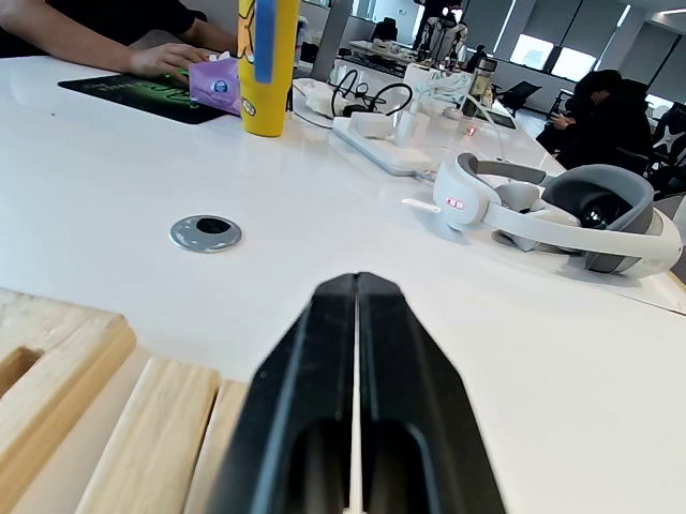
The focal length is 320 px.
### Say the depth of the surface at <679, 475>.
Roughly 20.1 cm from the viewpoint.

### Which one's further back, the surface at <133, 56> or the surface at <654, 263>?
It would be the surface at <133, 56>.

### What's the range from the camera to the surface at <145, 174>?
That's 35.9 cm.

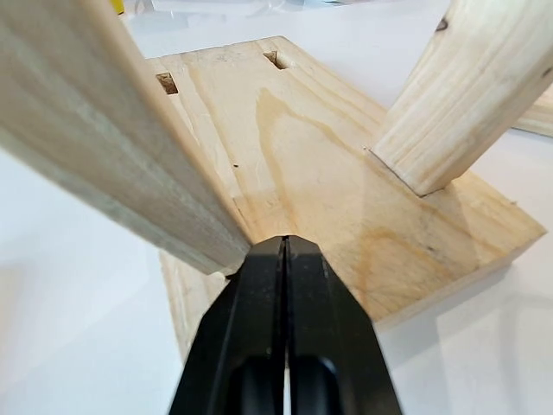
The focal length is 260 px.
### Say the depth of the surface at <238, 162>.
Roughly 13.3 cm from the viewpoint.

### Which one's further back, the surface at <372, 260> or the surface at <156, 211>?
It would be the surface at <372, 260>.

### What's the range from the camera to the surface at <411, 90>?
That's 11.7 cm.

